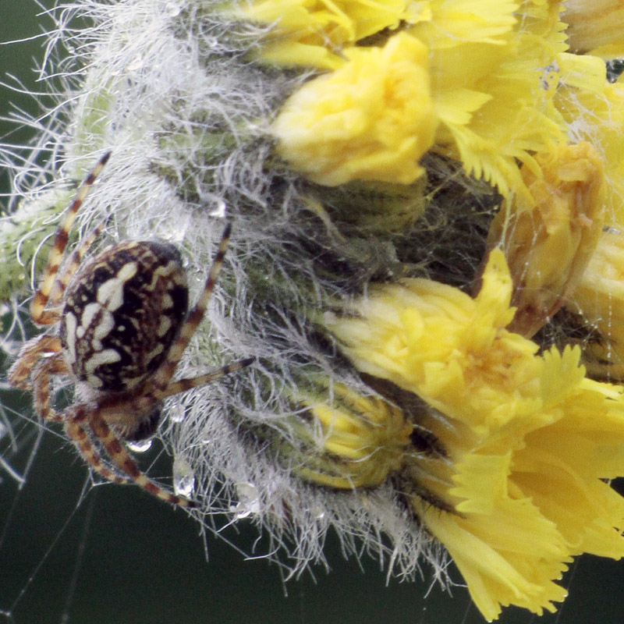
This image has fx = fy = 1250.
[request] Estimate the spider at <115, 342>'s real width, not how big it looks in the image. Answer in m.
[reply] It measures about 0.013m.
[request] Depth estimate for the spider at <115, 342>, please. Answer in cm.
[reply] About 6.9cm from the camera.
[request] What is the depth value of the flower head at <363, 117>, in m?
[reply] Maybe 0.054m.
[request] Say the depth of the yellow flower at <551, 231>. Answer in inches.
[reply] 2.3in.
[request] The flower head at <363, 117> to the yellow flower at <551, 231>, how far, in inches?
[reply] Looks like 0.4in.
